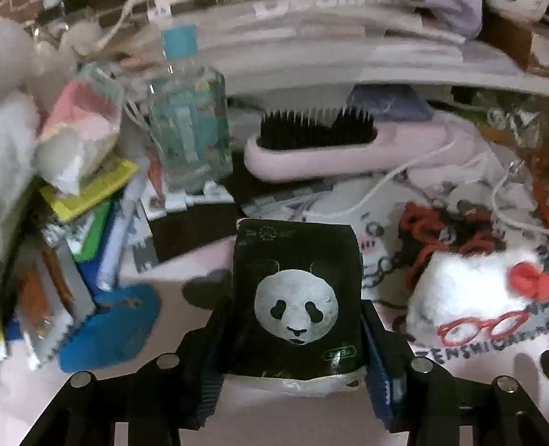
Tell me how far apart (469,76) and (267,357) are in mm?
254

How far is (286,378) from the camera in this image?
3.49 inches

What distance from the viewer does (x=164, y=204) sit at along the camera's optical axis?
19.4 centimetres

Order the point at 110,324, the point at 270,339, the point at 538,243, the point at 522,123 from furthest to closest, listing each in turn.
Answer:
the point at 522,123, the point at 538,243, the point at 110,324, the point at 270,339

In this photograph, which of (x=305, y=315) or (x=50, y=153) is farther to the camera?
(x=50, y=153)

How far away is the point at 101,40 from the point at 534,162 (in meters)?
0.488

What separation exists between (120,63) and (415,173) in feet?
0.949

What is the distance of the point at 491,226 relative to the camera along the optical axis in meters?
0.155

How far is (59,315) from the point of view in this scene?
0.125 meters

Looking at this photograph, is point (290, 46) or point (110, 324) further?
point (290, 46)

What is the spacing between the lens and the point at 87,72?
18.1 centimetres

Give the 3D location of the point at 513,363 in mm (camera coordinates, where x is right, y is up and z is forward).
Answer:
(129, -76, 112)

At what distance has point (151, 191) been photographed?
20.1 centimetres

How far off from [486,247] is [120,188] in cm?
23.7

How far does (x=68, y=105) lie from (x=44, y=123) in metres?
0.021

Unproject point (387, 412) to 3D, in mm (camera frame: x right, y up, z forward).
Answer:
(28, -48, 61)

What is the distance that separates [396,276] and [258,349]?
0.317 ft

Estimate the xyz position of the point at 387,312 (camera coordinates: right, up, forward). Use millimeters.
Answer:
(58, -46, 143)

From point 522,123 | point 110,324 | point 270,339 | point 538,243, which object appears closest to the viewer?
point 270,339

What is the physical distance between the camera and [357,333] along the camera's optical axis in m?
0.098

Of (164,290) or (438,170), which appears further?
(438,170)

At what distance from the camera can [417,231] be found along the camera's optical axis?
0.478 ft

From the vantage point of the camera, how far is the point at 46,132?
146 millimetres
